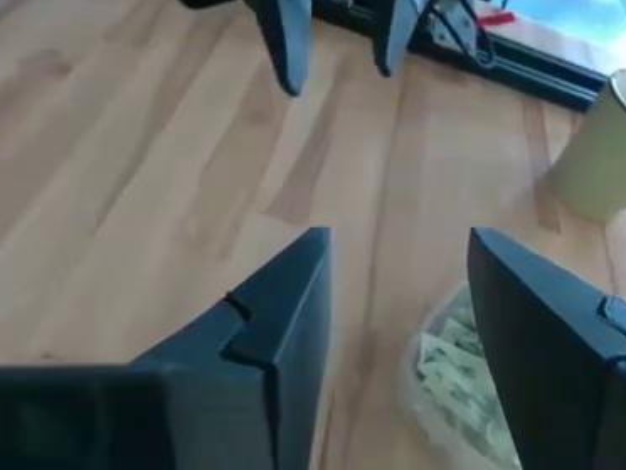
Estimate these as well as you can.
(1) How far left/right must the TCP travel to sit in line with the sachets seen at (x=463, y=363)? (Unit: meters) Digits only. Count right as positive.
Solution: +0.048
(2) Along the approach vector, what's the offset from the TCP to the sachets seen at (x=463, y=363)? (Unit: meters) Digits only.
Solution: 0.157
